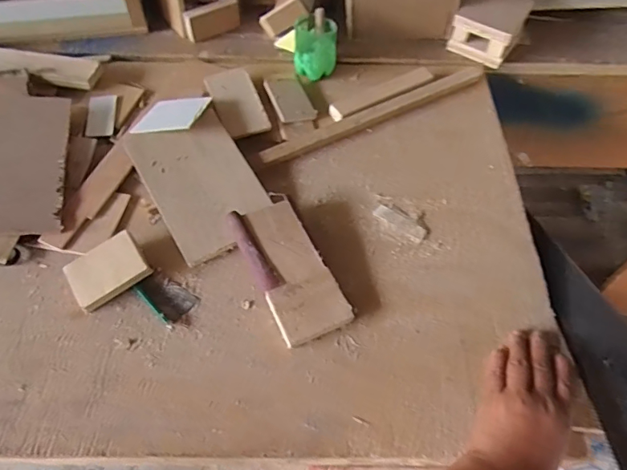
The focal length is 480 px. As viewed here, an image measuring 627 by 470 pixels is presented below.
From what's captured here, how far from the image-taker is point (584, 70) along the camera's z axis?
688 millimetres

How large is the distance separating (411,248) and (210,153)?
25.4 cm

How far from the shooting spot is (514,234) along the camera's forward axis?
0.54 m

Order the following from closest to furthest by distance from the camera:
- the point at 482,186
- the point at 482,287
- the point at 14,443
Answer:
the point at 14,443, the point at 482,287, the point at 482,186

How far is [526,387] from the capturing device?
16.20 inches

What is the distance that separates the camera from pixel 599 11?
29.29 inches

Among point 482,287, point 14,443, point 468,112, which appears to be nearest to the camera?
point 14,443

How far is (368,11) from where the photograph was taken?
674 mm

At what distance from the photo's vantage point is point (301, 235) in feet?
1.66

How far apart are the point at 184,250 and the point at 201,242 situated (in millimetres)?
21

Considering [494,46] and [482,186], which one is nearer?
[482,186]

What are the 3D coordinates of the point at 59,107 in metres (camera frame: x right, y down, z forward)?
(-0.336, -0.169, 0.634)

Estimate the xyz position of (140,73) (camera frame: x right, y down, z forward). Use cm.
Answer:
(-23.8, -22.3, 66.0)

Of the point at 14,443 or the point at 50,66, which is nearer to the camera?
the point at 14,443

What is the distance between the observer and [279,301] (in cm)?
47.1

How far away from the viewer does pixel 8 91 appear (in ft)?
1.95

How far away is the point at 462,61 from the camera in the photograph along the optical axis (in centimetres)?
69.2

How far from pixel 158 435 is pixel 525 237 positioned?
429mm

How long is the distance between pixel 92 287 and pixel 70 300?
0.094ft

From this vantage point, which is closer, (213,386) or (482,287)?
(213,386)

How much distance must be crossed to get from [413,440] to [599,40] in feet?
2.14

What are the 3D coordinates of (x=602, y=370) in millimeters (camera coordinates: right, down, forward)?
(248, 116, 410)

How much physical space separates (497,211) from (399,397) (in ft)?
0.82
